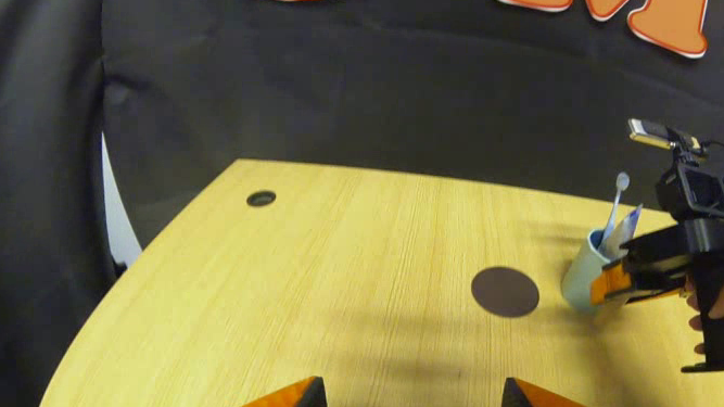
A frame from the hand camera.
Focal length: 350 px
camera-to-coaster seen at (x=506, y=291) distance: 15 in
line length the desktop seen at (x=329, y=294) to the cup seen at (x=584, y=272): 12 in
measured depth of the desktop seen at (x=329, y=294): 15 in
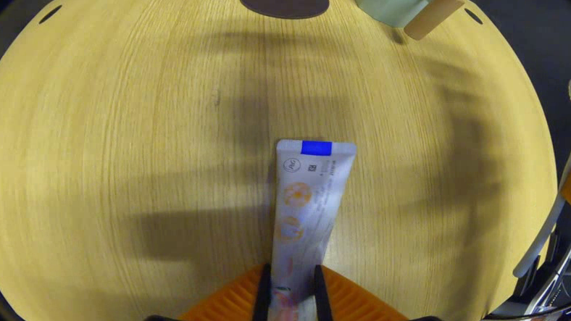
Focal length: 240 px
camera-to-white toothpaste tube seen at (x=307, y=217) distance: 5 in
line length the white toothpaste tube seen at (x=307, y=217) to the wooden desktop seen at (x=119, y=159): 6 in
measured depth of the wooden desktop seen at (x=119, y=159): 6 in
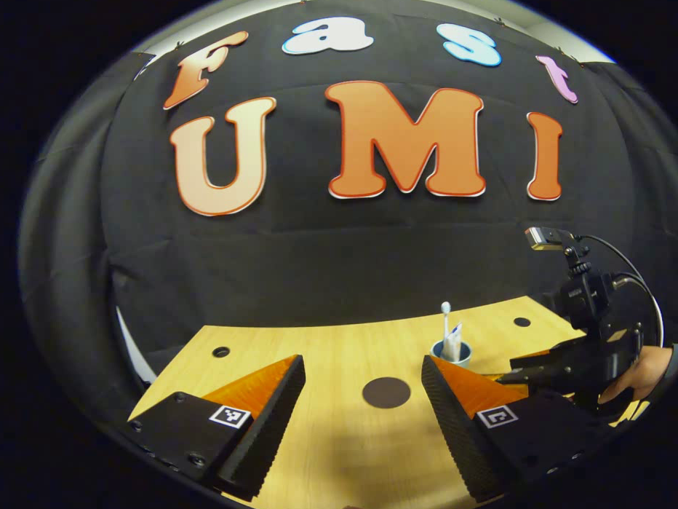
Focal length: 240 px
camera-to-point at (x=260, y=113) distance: 16 in
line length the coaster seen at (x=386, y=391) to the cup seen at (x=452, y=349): 6 in
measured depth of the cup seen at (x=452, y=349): 13 in
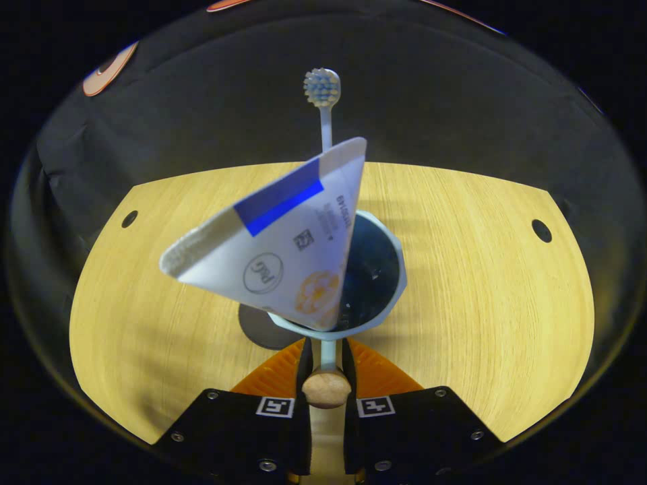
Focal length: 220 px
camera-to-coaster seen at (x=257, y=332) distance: 7 in
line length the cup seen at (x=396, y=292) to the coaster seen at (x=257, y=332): 6 in
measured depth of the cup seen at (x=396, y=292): 4 in
